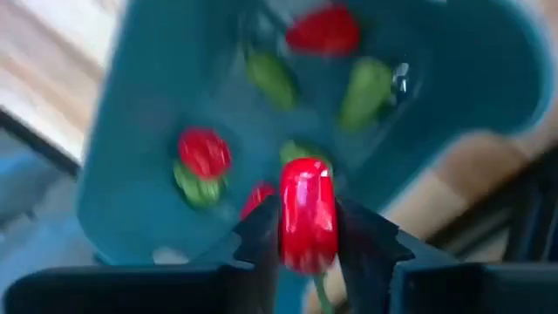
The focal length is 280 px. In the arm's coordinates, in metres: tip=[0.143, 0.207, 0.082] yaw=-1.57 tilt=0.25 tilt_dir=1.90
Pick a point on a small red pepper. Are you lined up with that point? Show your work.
Small red pepper: pixel (307, 209)
Going straight down, the gripper lands at: (311, 206)
Error right in the picture ≈ 0.000 m
Error up in the picture ≈ 0.009 m
Picture right, in the arm's axes = (cos(yaw), sin(yaw)) = (cos(-1.57), sin(-1.57)) = (0.001, -1.000)
Picture up, in the arm's axes = (-sin(yaw), cos(yaw)) = (1.000, 0.001)
Move = error right × picture right + error up × picture up = 0.000 × (0.001, -1.000) + 0.009 × (1.000, 0.001) = (0.009, 0.000) m
Target = tip + move = (0.143, 0.207) + (0.009, 0.000) = (0.152, 0.207) m
Distance to move = √(0.009² + 0.000²) = 0.009 m
Lined up (within 0.02 m)? 0.009 < 0.02, so yes
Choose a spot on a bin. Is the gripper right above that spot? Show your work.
Bin: pixel (157, 104)
Going straight down, the gripper lands at: (311, 206)
Error right in the picture ≈ -0.100 m
Error up in the picture ≈ 0.021 m
Picture right, in the arm's axes = (cos(yaw), sin(yaw)) = (cos(-1.57), sin(-1.57)) = (0.001, -1.000)
Picture up, in the arm's axes = (-sin(yaw), cos(yaw)) = (1.000, 0.001)
Move = error right × picture right + error up × picture up = -0.100 × (0.001, -1.000) + 0.021 × (1.000, 0.001) = (0.021, 0.100) m
Target = tip + move = (0.143, 0.207) + (0.021, 0.100) = (0.164, 0.307) m
Distance to move = √(0.021² + 0.100²) = 0.102 m
Lined up (within 0.02 m)? 0.102 ≥ 0.02, so no
